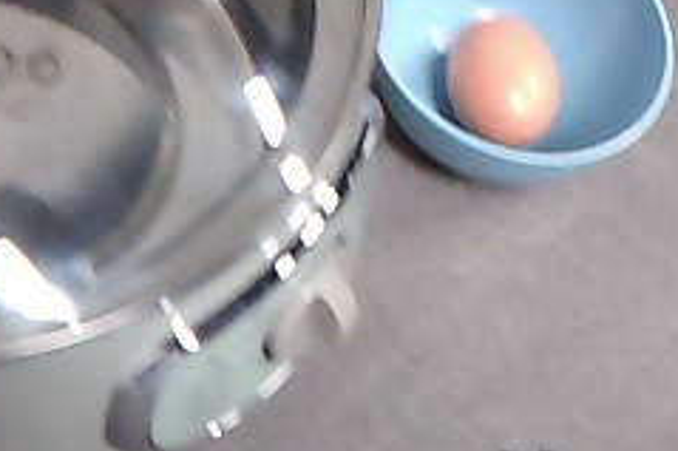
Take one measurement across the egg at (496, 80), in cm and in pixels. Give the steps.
Actual size ~ 4.4 cm
Edge pixels: (446, 80), (560, 80)
Size in pixels = 560 - 446 = 114 px
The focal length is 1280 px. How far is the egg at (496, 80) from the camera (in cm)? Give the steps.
Depth = focal length * actual size / size in pixels = 1280 * 4.4 / 114 = 49.4 cm
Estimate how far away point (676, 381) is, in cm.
49.1
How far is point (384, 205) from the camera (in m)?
0.492
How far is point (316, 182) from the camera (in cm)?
33.6
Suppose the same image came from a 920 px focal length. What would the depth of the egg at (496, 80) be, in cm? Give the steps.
Depth = focal length * actual size / size in pixels = 920 * 4.4 / 114 = 35.5 cm
